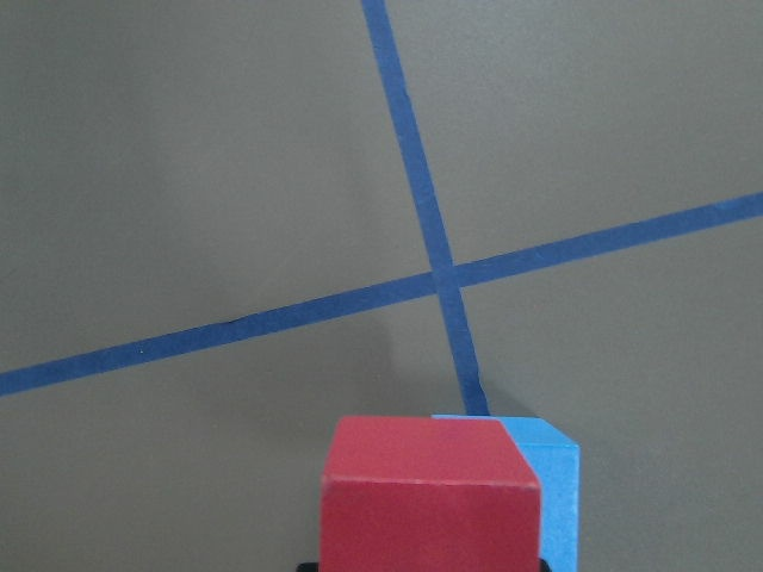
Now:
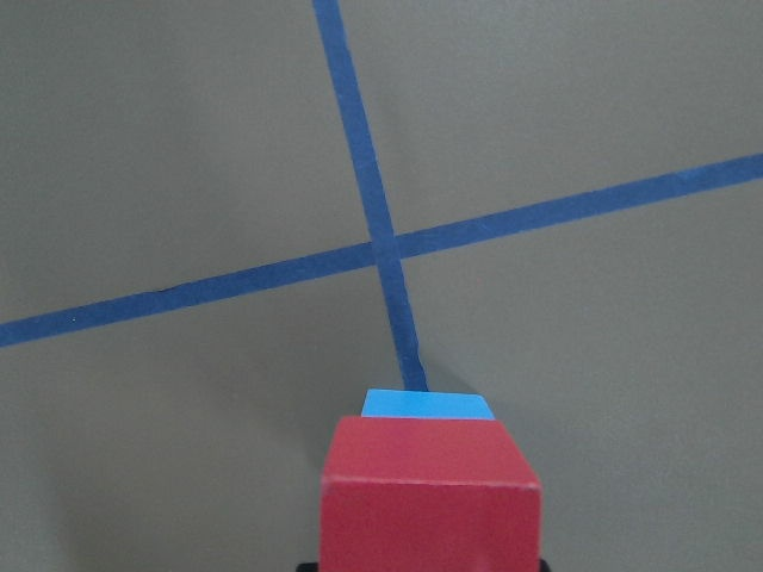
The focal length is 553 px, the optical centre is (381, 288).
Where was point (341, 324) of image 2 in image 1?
[404, 351]
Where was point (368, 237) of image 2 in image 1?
[429, 268]
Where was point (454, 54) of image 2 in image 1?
[505, 99]
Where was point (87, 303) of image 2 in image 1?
[156, 335]
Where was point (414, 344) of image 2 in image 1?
[474, 370]
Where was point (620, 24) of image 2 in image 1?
[655, 72]
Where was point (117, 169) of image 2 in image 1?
[188, 207]
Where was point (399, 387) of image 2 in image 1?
[461, 412]
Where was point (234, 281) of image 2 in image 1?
[300, 312]
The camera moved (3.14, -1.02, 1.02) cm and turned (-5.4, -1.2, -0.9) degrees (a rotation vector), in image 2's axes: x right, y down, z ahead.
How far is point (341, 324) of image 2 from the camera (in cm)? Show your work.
Same point in image 1: (404, 351)
Lens distortion: small
Corrected for the turn = (404, 351) rotated by (5.4, 1.2, 0.9) degrees = (415, 299)
Parallax in x = 415 - 341 = 74 px
Pixels from centre = 415 - 381 = 34 px
Depth = (focal length · move right - pixels from centre · move ahead) / parallax = (553 · 3.14 - 34 · 1.02) / 74 = (1736.42 - 34.68) / 74 = 1701.74 / 74 = 23.0 cm
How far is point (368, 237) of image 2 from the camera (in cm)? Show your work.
Same point in image 1: (429, 268)
Lens distortion: small
Corrected for the turn = (429, 268) rotated by (5.4, 1.2, 0.9) degrees = (442, 216)
Parallax in x = 442 - 368 = 74 px
Pixels from centre = 442 - 381 = 61 px
Depth = (focal length · move right - pixels from centre · move ahead) / parallax = (553 · 3.14 - 61 · 1.02) / 74 = (1736.42 - 62.22) / 74 = 1674.2 / 74 = 22.6 cm
